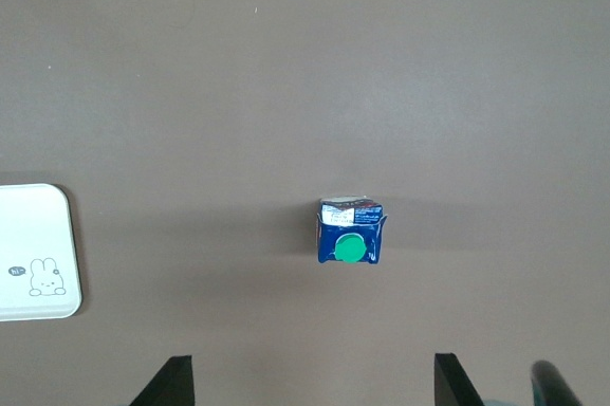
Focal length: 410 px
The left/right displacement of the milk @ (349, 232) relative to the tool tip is 2.3 cm to the right.
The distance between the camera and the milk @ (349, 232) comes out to 44.6 cm.
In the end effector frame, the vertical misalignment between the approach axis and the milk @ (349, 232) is 0.5 cm up.
